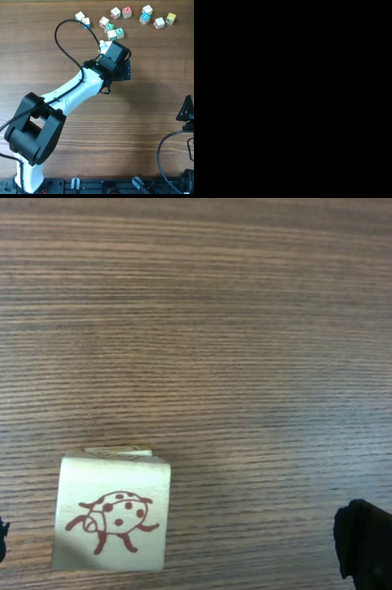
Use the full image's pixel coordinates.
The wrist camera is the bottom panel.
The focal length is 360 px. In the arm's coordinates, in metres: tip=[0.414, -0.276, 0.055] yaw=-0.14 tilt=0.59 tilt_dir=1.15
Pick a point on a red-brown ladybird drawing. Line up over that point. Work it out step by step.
Red-brown ladybird drawing: pixel (115, 526)
Going straight down, the gripper lands at: (169, 517)
Gap right in the picture ≈ -0.015 m
Gap up in the picture ≈ -0.002 m
Picture right, in the arm's axes = (cos(yaw), sin(yaw)) = (cos(-0.14), sin(-0.14)) = (0.990, -0.140)
Picture up, in the arm's axes = (-sin(yaw), cos(yaw)) = (0.140, 0.990)
Move = gap right · picture right + gap up · picture up = -0.015 · (0.990, -0.140) + (-0.002) · (0.140, 0.990) = (-0.015, 0.000) m
Target = tip + move = (0.414, -0.276) + (-0.015, 0.000) = (0.399, -0.276) m
Length of the move = √((-0.015)² + 0.000²) = 0.015 m
Lined up before the move (within 0.02 m)? 0.015 < 0.02, so yes
